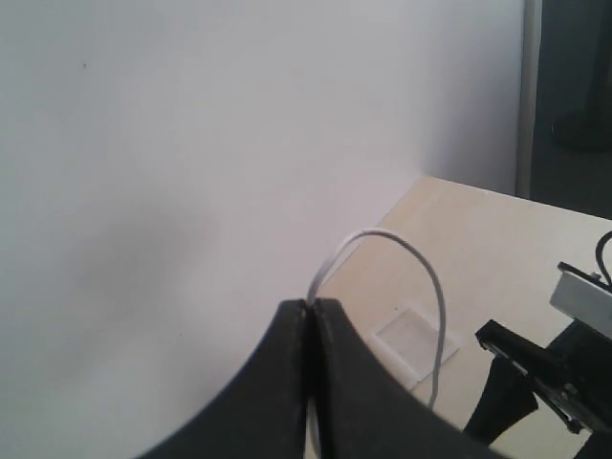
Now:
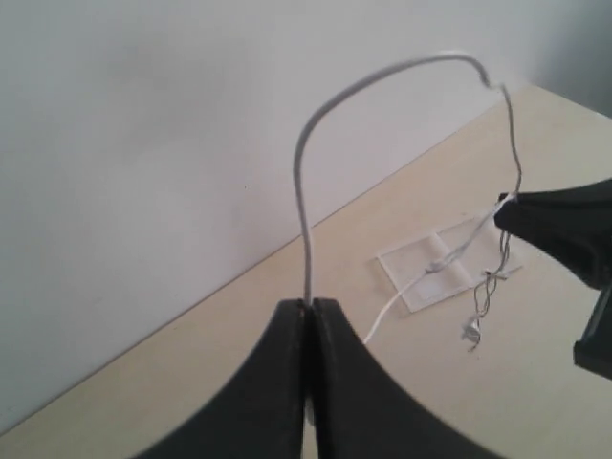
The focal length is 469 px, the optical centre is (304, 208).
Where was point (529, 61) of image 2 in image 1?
[416, 161]
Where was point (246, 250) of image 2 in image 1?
[192, 400]
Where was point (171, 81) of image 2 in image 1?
[86, 258]
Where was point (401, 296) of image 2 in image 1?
hidden
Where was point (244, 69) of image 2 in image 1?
[156, 230]
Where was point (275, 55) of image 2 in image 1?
[184, 211]
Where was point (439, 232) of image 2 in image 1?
[378, 333]
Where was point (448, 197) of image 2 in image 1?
[378, 296]
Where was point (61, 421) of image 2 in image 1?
out of view
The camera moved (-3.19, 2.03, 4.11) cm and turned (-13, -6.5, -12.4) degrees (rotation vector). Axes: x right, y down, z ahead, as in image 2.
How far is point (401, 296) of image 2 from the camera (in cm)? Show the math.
Match in image 1: hidden, so can't triangulate
Estimated depth ≈ 68.3 cm
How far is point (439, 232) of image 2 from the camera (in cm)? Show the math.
Match in image 1: (378, 333)
Lens distortion: small
Without the rotation = (378, 333) rotated by (13, 6.5, 12.4) degrees = (413, 244)
Disparity in x = 413 - 439 = -26 px
Pixels from centre = 413 - 304 = 109 px
Depth = (focal length · move right - pixels from centre · move ahead) / disparity = (469 · (-3.19) - 109 · 4.11) / (-26) = (-1496.11 - 447.99) / (-26) = -1944.1 / (-26) = 74.8 cm
